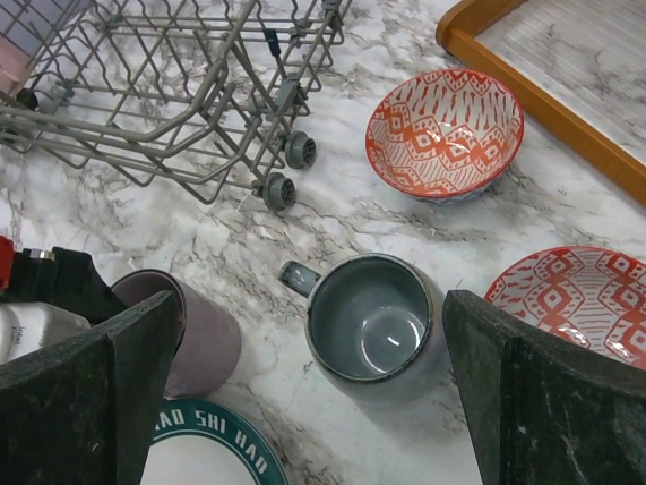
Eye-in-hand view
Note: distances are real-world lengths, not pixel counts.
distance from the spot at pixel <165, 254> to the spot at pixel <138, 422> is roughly 0.356 meters
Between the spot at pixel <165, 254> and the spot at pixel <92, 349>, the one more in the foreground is the spot at pixel <92, 349>.
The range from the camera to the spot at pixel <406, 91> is 0.369 meters.
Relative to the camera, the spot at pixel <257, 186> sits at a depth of 0.398 meters.
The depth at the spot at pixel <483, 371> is 0.112 meters.
